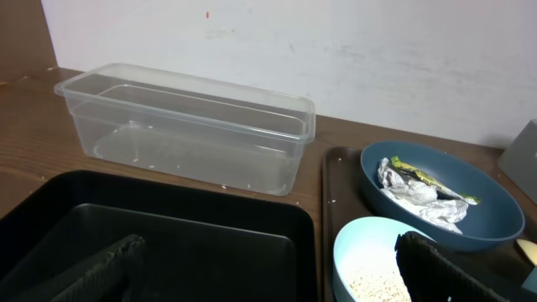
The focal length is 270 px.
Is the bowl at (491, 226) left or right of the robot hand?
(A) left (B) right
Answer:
B
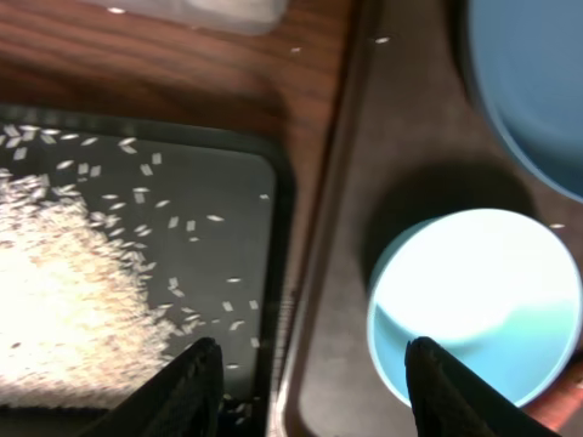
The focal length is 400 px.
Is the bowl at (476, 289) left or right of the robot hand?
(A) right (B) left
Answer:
A
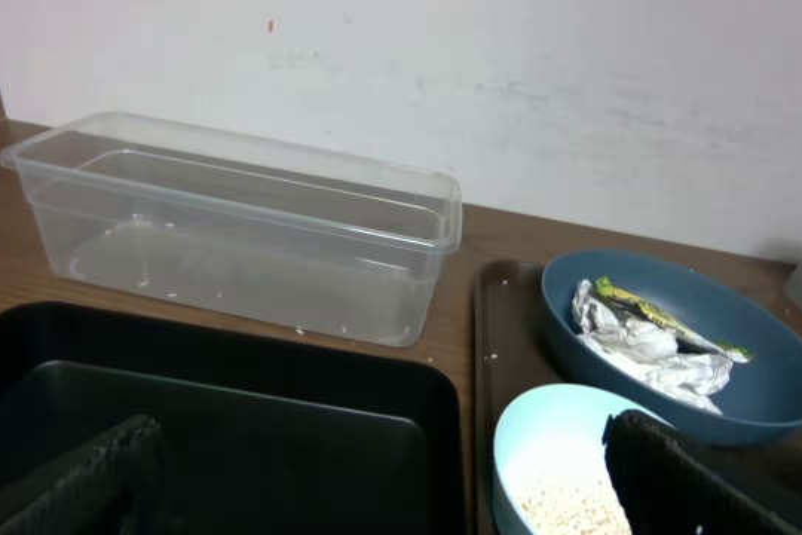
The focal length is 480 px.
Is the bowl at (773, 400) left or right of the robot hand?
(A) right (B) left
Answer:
A
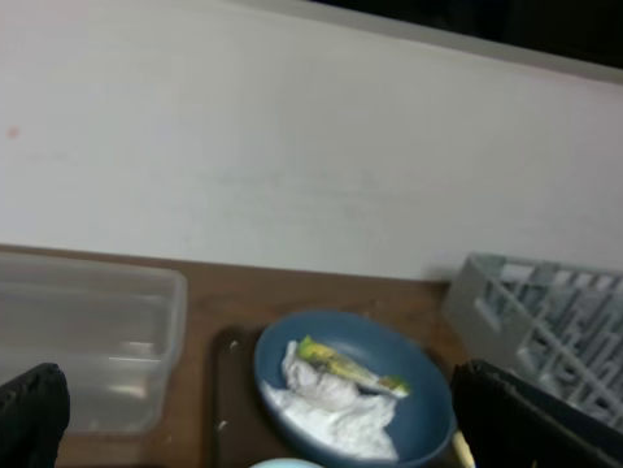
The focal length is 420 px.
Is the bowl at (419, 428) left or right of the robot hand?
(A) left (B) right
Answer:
B
